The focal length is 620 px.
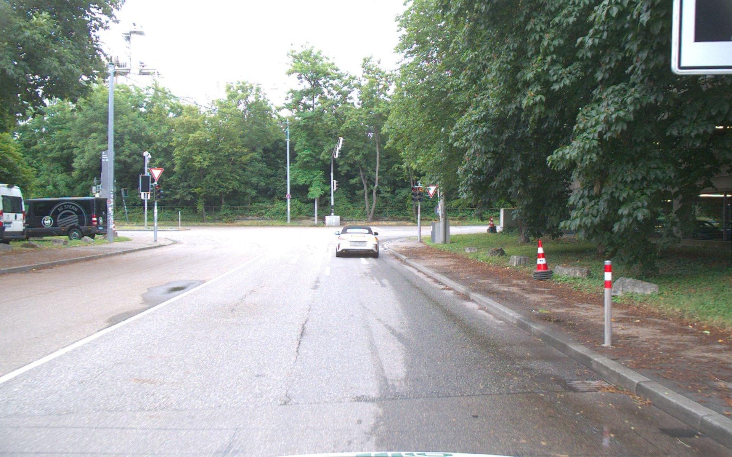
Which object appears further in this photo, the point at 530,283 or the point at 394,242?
the point at 394,242

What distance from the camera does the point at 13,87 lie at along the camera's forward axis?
18.7 meters

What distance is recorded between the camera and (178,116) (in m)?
64.9

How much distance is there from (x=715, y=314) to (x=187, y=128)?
5427cm

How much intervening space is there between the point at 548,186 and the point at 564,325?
9992mm

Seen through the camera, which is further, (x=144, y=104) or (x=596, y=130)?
(x=144, y=104)

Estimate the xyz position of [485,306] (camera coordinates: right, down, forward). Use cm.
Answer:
(210, 144, 1140)

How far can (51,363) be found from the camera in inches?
262

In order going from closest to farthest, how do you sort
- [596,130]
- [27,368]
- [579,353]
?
[27,368], [579,353], [596,130]

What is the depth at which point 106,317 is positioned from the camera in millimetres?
9786

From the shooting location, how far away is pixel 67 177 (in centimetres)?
6389

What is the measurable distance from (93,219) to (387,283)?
2354cm

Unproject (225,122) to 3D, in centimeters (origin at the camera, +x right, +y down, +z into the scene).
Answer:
(-1342, -899, 5637)

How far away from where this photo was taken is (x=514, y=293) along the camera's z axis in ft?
41.2

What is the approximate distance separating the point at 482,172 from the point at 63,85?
14.9 metres

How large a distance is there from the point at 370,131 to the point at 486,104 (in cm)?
5365

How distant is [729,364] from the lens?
6.21 m

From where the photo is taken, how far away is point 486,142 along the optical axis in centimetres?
1705

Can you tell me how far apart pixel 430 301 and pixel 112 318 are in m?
5.86

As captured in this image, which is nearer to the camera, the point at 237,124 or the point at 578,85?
the point at 578,85

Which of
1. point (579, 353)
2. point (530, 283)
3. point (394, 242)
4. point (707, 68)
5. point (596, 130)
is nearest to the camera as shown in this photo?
point (707, 68)

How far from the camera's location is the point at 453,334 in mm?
8671

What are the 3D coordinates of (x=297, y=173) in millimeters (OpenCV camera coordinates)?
(-7543, -4947, 62233)
